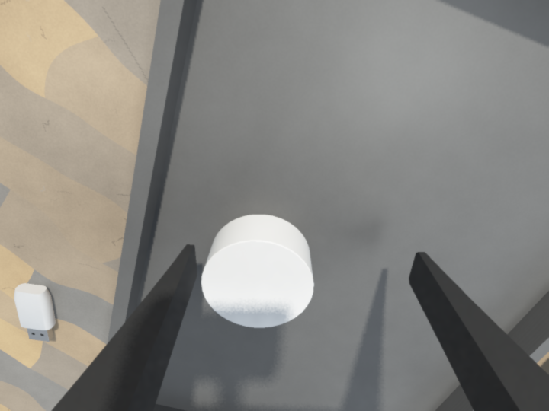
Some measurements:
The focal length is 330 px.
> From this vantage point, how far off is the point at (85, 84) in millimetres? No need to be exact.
Approximately 140 millimeters.
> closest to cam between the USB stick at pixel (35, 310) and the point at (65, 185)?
The point at (65, 185) is in front.
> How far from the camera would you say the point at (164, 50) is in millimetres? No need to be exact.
I'd say 115 millimeters.
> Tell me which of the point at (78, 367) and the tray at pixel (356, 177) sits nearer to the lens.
The tray at pixel (356, 177) is closer.
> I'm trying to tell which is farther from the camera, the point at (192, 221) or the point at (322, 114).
I'd go with the point at (192, 221).
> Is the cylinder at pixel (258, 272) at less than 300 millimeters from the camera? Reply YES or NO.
YES
